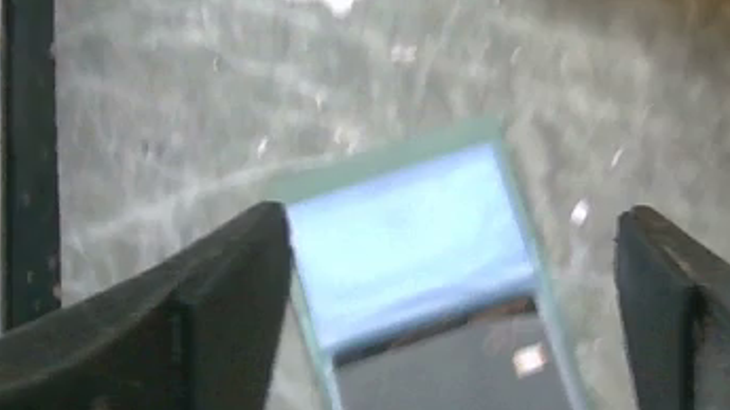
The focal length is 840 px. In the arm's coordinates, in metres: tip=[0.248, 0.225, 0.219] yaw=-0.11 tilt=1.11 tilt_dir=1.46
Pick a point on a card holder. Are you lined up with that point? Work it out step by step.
Card holder: pixel (436, 337)
Going straight down, the gripper lands at: (468, 268)
Gap right in the image ≈ -0.012 m
Gap up in the image ≈ -0.027 m
Image right, in the arm's axes = (cos(yaw), sin(yaw)) = (cos(-0.11), sin(-0.11)) = (0.994, -0.110)
Image up, in the arm's axes = (-sin(yaw), cos(yaw)) = (0.110, 0.994)
Move = gap right × image right + gap up × image up = -0.012 × (0.994, -0.110) + (-0.027) × (0.110, 0.994) = (-0.015, -0.026) m
New position = tip + move = (0.248, 0.225) + (-0.015, -0.026) = (0.233, 0.199) m
Length of the move = √((-0.015)² + (-0.026)²) = 0.030 m
Lined up (within 0.02 m)? 0.030 ≥ 0.02, so no
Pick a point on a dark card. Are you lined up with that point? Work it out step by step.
Dark card: pixel (436, 406)
Going straight down, the gripper lands at: (468, 268)
Gap right in the image ≈ -0.011 m
Gap up in the image ≈ -0.054 m
Image right, in the arm's axes = (cos(yaw), sin(yaw)) = (cos(-0.11), sin(-0.11)) = (0.994, -0.110)
Image up, in the arm's axes = (-sin(yaw), cos(yaw)) = (0.110, 0.994)
Move = gap right × image right + gap up × image up = -0.011 × (0.994, -0.110) + (-0.054) × (0.110, 0.994) = (-0.017, -0.052) m
New position = tip + move = (0.248, 0.225) + (-0.017, -0.052) = (0.231, 0.173) m
Length of the move = √((-0.017)² + (-0.052)²) = 0.055 m
Lined up (within 0.02 m)? 0.055 ≥ 0.02, so no
